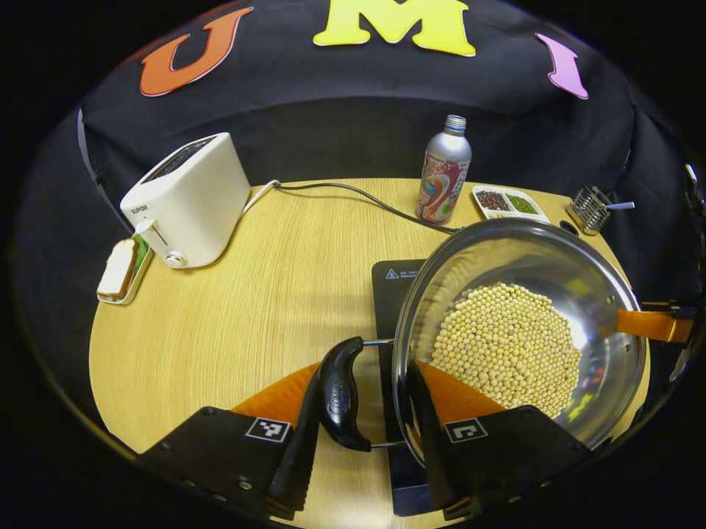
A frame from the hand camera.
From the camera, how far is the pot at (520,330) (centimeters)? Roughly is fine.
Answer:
17 cm
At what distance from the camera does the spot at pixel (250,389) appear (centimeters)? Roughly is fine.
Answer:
20 cm
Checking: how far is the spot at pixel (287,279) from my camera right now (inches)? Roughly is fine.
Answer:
11 in
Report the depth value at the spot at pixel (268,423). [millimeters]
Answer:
66 mm
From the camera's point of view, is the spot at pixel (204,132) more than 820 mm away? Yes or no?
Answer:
no
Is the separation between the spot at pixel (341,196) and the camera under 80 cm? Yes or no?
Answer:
yes
